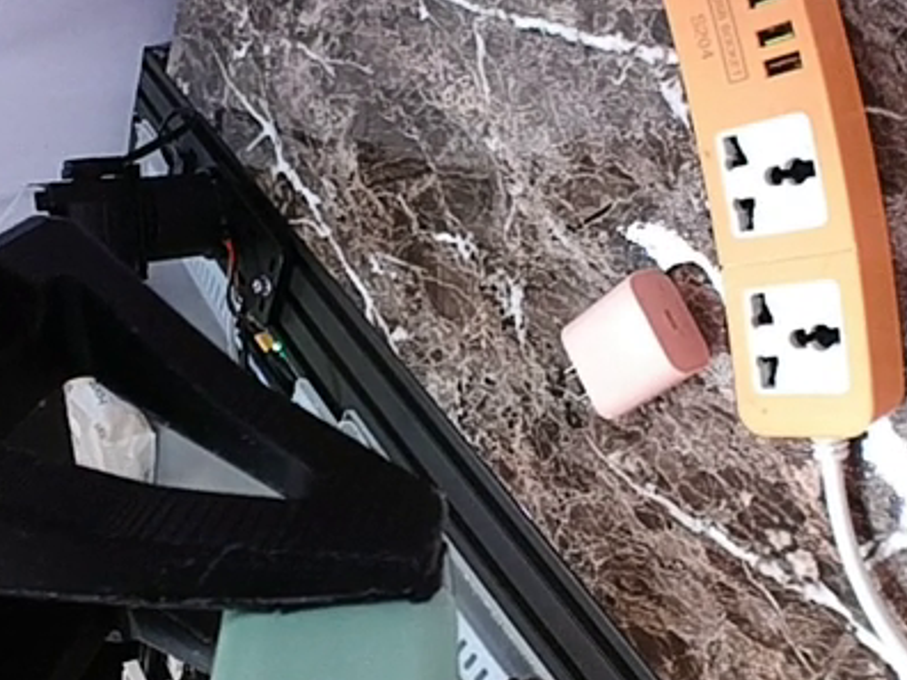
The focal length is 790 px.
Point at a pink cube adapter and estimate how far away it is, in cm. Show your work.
Location: (635, 344)
Edge pixels: (607, 297), (660, 393)
Span in the image = √((660 - 607)² + (393 - 297)²) = 110 px
True span ≈ 4.0 cm
Depth = focal length × true span / span in the image = 790 × 4.0 / 110 = 28.7 cm
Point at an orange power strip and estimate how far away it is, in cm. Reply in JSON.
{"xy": [756, 24], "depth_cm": 20.4}
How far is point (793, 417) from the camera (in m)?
0.216
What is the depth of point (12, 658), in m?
0.118
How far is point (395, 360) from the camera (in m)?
0.437
